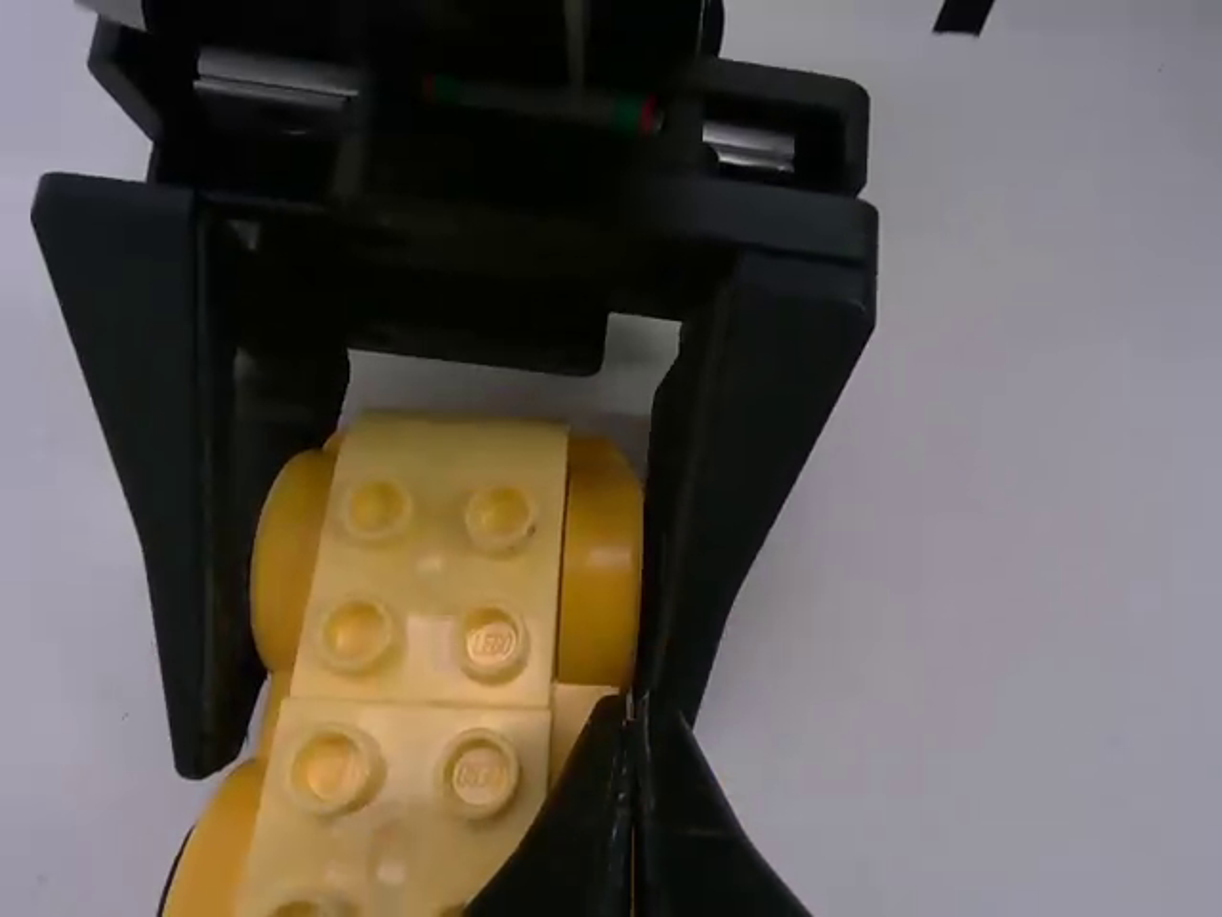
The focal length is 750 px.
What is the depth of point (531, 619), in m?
0.095
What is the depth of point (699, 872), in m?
0.056
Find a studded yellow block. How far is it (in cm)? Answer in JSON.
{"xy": [434, 591], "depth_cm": 9.5}
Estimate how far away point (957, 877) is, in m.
0.122
